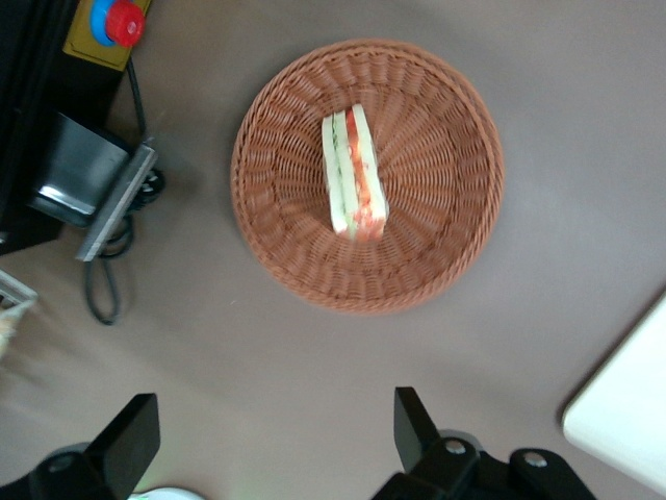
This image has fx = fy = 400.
Query: How far away does the sandwich at [354, 172] sit from the point where this was shot? In centimeters, please. Just the number.
Result: 39.5
Query: Could you estimate how far pixel [231, 42] is from the camera? In centimeters, please. Just the number.
Result: 45.8
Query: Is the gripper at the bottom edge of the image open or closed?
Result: The gripper is open.
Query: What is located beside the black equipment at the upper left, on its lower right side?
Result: A coiled black cable.
Query: How far does the camera sit from the basket at [274, 246]? In centimeters, please. Just the number.
Result: 47.8
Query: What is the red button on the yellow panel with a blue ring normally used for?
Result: Stopping a machine in an emergency.
